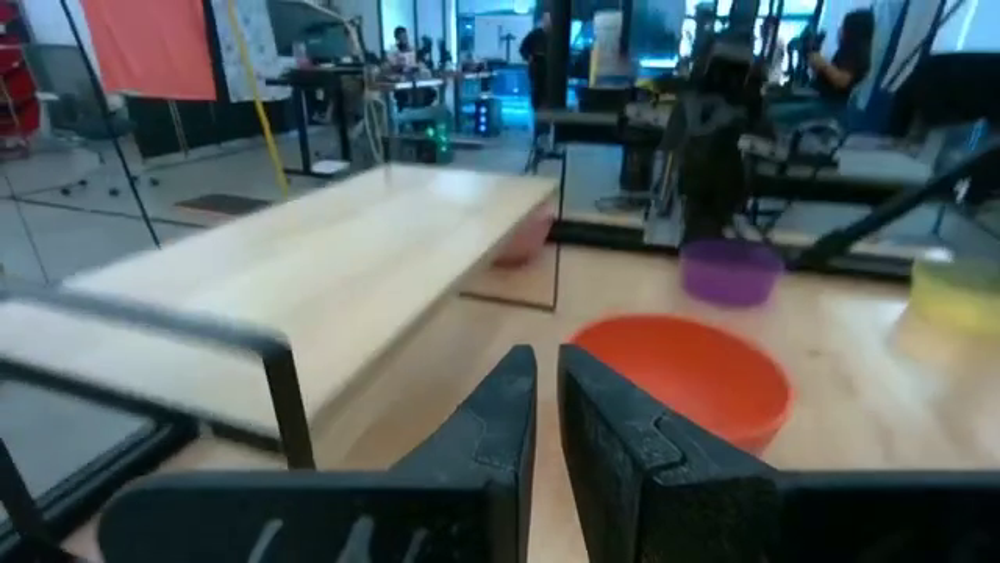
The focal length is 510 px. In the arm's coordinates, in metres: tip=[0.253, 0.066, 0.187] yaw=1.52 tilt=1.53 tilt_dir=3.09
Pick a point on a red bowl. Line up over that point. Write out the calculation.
Red bowl: pixel (696, 366)
Spot straight below the gripper: (543, 539)
Offset right in the picture ≈ 0.138 m
Offset up in the picture ≈ 0.241 m
Picture right, in the arm's axes = (cos(yaw), sin(yaw)) = (cos(1.52), sin(1.52)) = (0.051, 0.999)
Picture up, in the arm's axes = (-sin(yaw), cos(yaw)) = (-0.999, 0.051)
Move = offset right × picture right + offset up × picture up = 0.138 × (0.051, 0.999) + 0.241 × (-0.999, 0.051) = (-0.234, 0.150) m
Target = tip + move = (0.253, 0.066) + (-0.234, 0.150) = (0.019, 0.216) m
Length of the move = √((-0.234)² + 0.150²) = 0.278 m
Lined up before moving (within 0.02 m)? 0.278 ≥ 0.02, so no
